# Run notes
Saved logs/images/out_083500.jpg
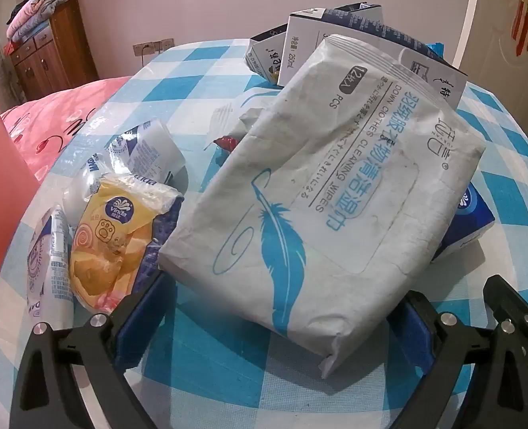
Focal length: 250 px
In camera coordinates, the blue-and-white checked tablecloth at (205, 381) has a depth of 0.088 metres.
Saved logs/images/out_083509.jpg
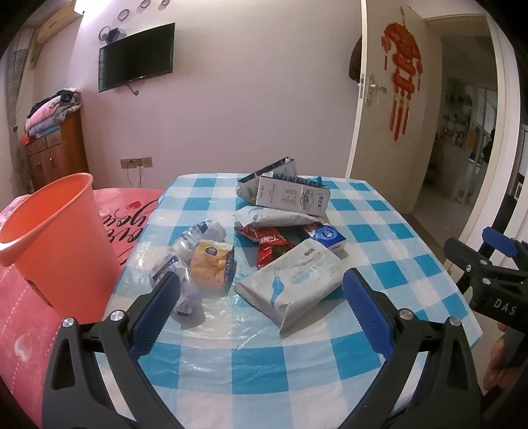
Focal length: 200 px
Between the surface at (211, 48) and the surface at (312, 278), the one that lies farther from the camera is the surface at (211, 48).
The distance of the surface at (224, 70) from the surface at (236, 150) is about 0.626 metres.
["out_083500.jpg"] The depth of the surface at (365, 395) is 0.080 metres.
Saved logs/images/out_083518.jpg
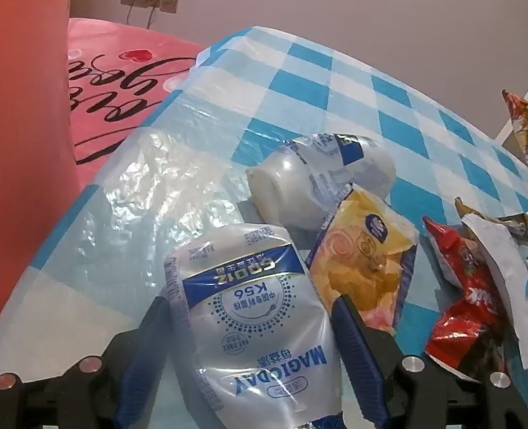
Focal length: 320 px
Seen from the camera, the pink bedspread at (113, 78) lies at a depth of 0.400 metres.
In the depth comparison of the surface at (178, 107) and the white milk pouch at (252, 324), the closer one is the white milk pouch at (252, 324).
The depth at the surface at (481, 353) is 0.128 metres.
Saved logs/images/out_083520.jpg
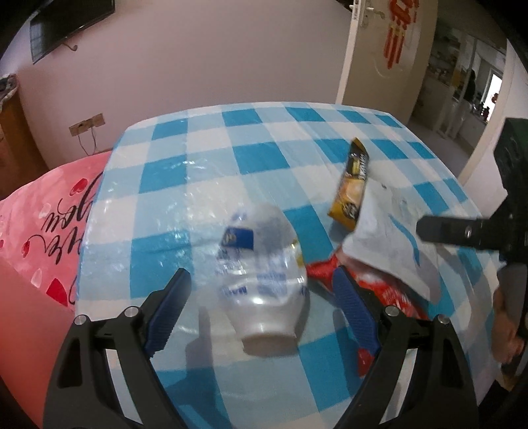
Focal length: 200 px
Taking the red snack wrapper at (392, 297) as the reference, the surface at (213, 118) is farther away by 0.178 metres.
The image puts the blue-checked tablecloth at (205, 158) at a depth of 0.223 metres.
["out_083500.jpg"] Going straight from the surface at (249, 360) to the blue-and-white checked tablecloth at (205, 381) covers 0.023 metres.
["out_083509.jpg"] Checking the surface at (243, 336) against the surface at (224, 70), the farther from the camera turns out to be the surface at (224, 70).
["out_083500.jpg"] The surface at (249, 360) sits 0.094 metres from the camera.
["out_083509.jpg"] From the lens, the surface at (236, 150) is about 1.484 metres away.
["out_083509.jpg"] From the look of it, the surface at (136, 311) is 0.067 metres from the camera.
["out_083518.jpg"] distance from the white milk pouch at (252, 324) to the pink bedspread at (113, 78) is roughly 0.441 metres
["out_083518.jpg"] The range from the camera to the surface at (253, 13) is 1.214 metres.
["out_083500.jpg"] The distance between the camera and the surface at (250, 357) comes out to 0.094 metres.
